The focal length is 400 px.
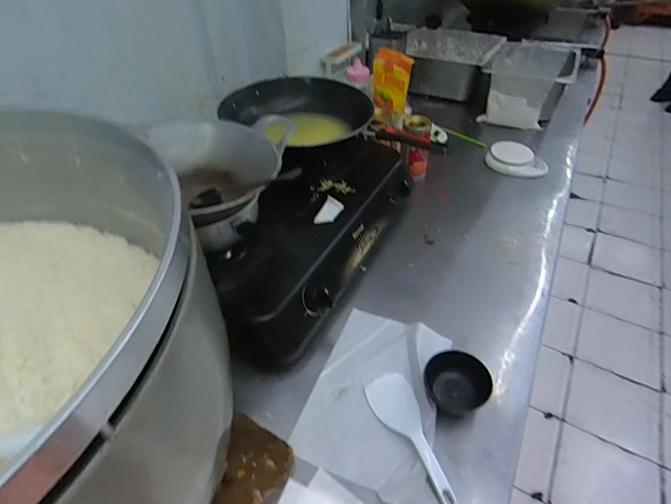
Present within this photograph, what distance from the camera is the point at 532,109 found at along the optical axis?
4.070ft

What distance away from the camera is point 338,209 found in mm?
791

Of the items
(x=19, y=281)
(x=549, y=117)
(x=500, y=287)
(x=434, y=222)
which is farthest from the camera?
(x=549, y=117)

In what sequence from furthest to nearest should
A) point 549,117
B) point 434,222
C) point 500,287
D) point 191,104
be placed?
1. point 549,117
2. point 191,104
3. point 434,222
4. point 500,287

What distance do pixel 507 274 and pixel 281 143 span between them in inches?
19.69

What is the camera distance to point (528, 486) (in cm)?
129.2

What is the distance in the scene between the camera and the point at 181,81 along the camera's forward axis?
3.170 feet

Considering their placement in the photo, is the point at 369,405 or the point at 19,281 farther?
the point at 369,405

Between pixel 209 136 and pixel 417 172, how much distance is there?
56.5cm

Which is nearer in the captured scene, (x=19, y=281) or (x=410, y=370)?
(x=19, y=281)

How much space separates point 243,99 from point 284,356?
586 millimetres

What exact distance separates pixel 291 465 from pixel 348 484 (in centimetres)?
7.8

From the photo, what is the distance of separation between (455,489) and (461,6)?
1.88 meters

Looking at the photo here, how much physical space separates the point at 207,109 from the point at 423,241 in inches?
26.15

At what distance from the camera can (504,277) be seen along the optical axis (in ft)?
2.60

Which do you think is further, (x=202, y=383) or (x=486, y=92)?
(x=486, y=92)

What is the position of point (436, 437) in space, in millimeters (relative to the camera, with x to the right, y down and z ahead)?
(140, 258, 562)

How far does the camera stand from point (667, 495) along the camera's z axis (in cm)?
125.6

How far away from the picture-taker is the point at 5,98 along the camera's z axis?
25.39 inches

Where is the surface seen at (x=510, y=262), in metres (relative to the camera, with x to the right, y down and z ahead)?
(0.350, 0.022, 0.810)

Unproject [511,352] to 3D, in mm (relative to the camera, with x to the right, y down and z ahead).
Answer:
(293, 166, 669)

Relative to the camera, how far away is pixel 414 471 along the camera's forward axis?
0.53 m

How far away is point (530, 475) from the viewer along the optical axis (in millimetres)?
1312
